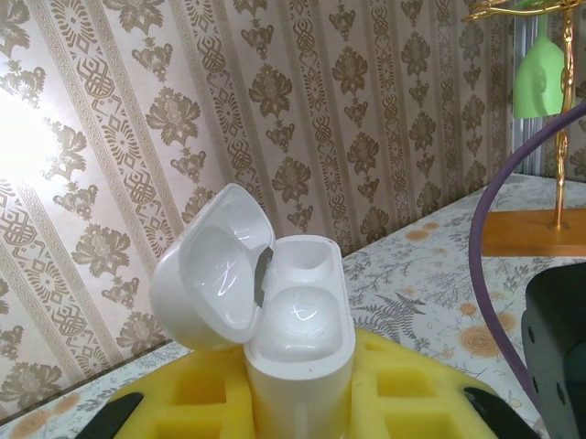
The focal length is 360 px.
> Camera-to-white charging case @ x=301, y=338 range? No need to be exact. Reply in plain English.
Roughly 7 cm from the viewpoint.
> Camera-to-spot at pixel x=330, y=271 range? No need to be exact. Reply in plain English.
Roughly 9 cm from the viewpoint.
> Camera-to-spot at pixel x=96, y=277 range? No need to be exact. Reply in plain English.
Roughly 46 cm from the viewpoint.
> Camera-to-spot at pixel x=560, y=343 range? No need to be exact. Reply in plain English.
Roughly 11 cm from the viewpoint.
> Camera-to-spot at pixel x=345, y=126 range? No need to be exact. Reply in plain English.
Roughly 58 cm from the viewpoint.
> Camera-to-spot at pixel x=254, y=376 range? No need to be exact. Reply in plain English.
Roughly 6 cm from the viewpoint.
